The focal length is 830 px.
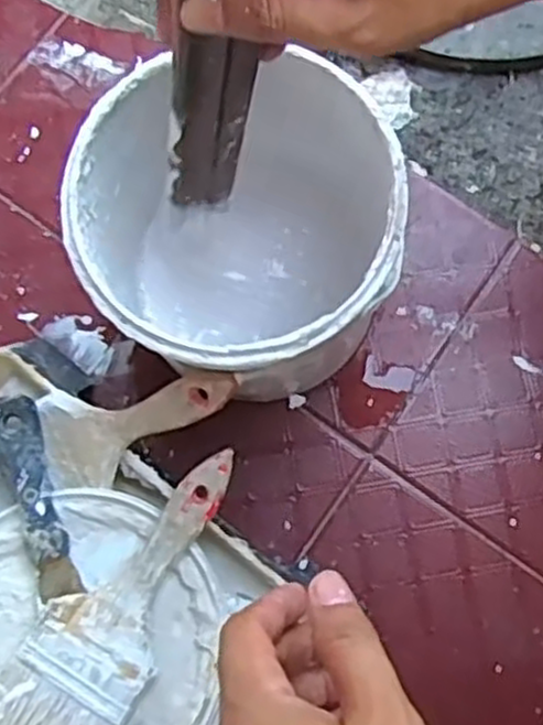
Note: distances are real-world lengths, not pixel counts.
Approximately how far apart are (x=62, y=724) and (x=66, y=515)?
0.379 ft

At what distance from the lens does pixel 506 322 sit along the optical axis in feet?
1.996

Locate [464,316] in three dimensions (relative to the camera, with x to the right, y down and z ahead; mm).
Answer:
(145, -34, 613)

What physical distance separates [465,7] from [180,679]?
0.405m

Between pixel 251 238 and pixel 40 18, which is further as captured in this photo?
pixel 40 18

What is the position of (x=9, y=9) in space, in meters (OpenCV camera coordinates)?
(-0.219, -0.296, 0.691)

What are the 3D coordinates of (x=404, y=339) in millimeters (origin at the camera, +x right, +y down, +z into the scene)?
(99, -17, 612)

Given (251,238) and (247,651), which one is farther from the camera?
(251,238)

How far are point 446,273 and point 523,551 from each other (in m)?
0.208

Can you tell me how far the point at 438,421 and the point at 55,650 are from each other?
11.47 inches

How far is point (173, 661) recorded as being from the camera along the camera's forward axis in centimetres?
51.6

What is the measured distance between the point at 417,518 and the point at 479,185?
0.904 feet

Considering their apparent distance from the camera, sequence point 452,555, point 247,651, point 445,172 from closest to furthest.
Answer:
1. point 247,651
2. point 452,555
3. point 445,172

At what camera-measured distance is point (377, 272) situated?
42.4 centimetres

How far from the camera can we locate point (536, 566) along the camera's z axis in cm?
58.1

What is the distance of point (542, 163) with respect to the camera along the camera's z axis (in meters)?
0.669

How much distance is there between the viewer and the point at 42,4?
690mm

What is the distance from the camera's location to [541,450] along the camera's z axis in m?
0.593

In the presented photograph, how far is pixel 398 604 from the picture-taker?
22.82 inches

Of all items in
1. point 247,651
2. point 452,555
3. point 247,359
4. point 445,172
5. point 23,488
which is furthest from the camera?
point 445,172

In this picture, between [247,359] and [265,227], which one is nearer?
[247,359]

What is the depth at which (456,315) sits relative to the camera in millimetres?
615

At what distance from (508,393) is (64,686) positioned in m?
0.349
